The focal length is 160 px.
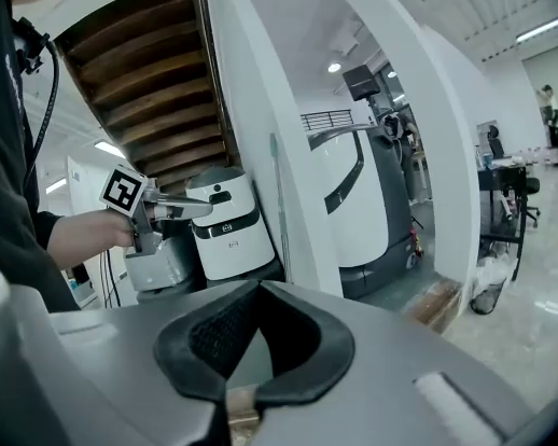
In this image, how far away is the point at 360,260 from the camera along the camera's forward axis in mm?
916

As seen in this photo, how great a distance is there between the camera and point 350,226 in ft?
2.949

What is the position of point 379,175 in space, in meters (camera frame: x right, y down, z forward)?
(0.607, -0.269, 0.876)

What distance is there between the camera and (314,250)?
0.603m

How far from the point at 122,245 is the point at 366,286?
1126 mm

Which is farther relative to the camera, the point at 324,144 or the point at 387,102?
the point at 387,102

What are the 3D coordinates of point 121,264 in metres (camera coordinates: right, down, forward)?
(-2.788, 0.856, 2.168)

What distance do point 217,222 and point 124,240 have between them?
0.933 metres

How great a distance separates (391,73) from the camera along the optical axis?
151.67 inches

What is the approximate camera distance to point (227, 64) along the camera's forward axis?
937mm

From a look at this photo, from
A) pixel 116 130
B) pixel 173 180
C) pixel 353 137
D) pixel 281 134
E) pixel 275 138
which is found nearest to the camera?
pixel 281 134

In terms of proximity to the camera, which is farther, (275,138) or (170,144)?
(170,144)

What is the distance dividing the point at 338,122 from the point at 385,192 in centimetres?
641.5

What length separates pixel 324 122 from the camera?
5.576 m

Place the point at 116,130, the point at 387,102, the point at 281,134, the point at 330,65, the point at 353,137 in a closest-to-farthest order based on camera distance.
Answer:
the point at 281,134
the point at 353,137
the point at 116,130
the point at 330,65
the point at 387,102

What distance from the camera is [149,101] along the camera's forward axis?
0.992m

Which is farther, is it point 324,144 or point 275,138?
point 324,144

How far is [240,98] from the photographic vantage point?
923mm

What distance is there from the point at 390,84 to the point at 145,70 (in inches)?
290.69

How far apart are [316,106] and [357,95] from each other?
220.54 inches

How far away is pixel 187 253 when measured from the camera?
1.410 metres

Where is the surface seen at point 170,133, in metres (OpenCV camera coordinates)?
(-1.213, -0.991, 1.421)

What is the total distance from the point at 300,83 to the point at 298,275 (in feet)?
22.428
